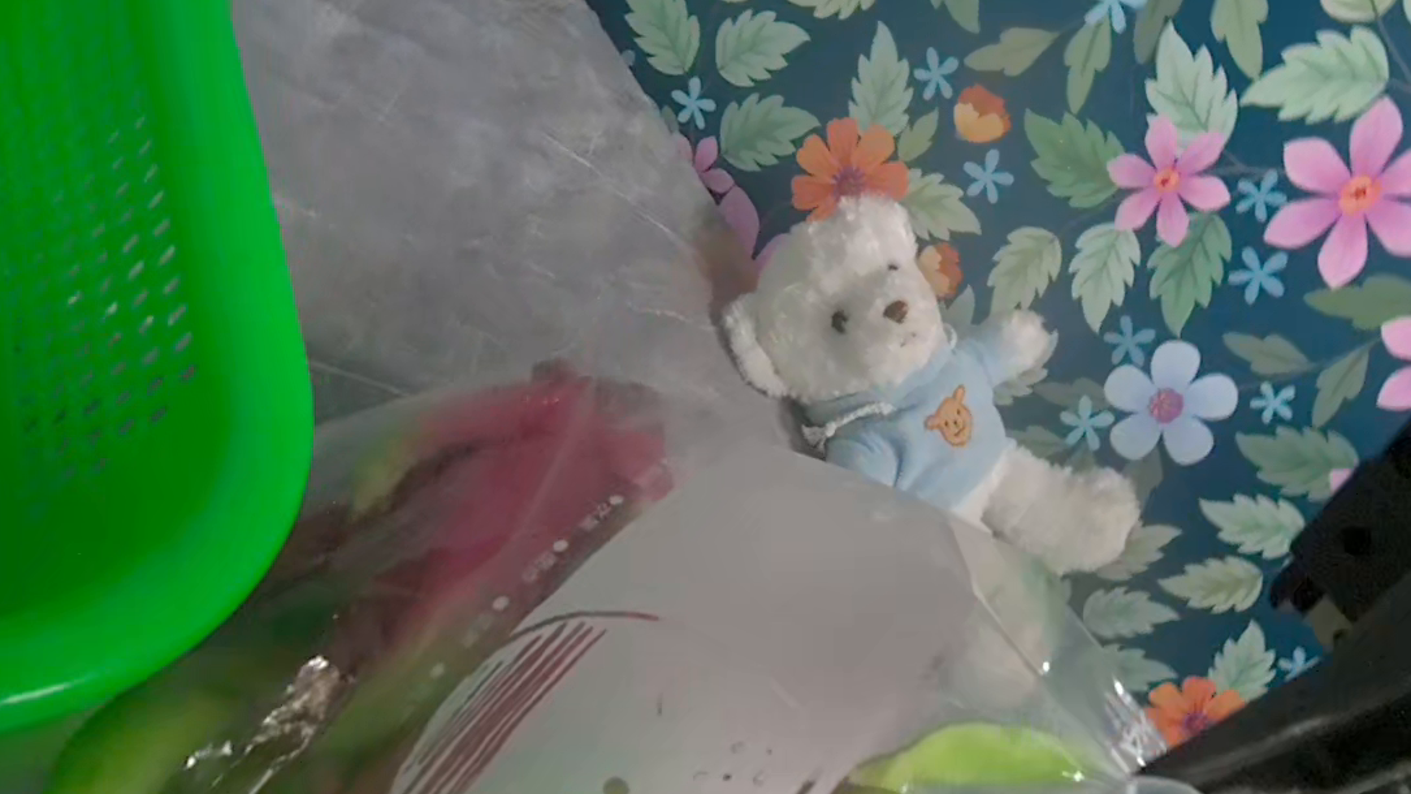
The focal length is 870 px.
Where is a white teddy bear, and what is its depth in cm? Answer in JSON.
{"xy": [843, 340], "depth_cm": 53.3}
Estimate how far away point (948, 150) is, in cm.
62.7
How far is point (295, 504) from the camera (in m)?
0.185
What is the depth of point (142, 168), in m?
0.210
